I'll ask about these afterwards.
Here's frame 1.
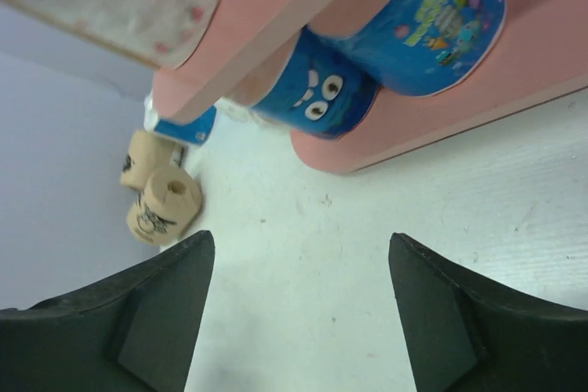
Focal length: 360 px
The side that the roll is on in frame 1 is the left.
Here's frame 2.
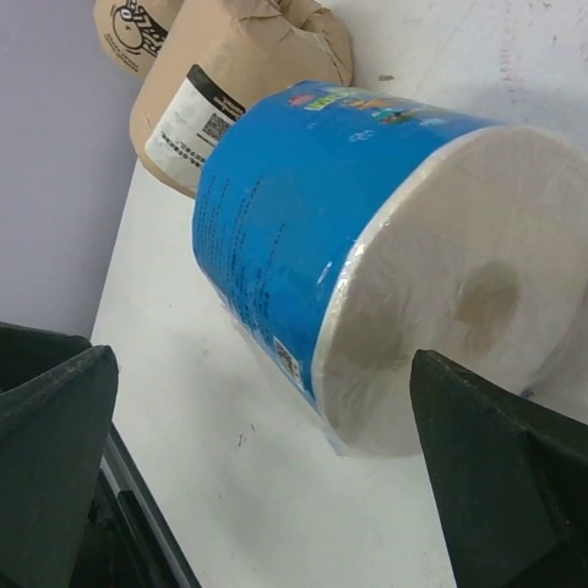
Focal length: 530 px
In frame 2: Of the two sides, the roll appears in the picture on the right.
